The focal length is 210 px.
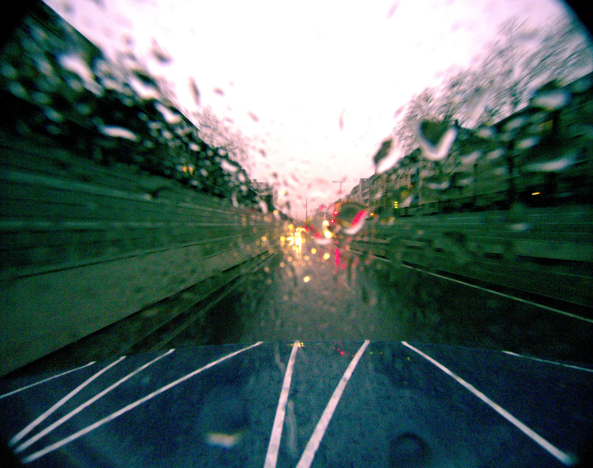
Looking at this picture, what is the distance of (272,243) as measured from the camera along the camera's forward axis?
20.8 m

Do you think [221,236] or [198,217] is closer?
[198,217]

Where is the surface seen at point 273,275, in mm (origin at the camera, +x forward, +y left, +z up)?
(8684, 1001, -1624)

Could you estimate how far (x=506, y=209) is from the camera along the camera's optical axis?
46.1 ft

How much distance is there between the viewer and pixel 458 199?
42.1 meters

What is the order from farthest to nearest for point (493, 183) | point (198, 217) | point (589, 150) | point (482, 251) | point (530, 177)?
point (493, 183)
point (530, 177)
point (589, 150)
point (482, 251)
point (198, 217)

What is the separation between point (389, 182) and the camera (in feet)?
215

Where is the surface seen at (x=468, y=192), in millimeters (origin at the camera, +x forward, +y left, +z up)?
(41821, -34364, 8842)

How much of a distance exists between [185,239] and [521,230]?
18.7 meters

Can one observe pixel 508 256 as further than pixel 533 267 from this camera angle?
Yes

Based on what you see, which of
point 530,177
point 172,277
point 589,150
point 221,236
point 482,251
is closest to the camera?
point 172,277

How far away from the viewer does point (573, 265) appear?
1009 centimetres

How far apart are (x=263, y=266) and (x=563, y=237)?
15965 millimetres

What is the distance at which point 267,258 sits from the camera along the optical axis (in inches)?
563

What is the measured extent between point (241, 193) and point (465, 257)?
1876 centimetres

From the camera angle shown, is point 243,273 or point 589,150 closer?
point 243,273

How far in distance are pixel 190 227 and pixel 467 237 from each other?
20.8m

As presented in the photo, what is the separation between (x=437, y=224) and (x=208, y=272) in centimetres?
2272

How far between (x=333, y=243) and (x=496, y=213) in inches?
695

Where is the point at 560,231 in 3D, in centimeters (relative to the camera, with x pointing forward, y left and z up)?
(1115, -1407, 28)

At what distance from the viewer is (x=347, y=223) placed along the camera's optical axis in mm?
61586

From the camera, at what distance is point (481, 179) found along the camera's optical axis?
32.3m

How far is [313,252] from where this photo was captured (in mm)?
18581
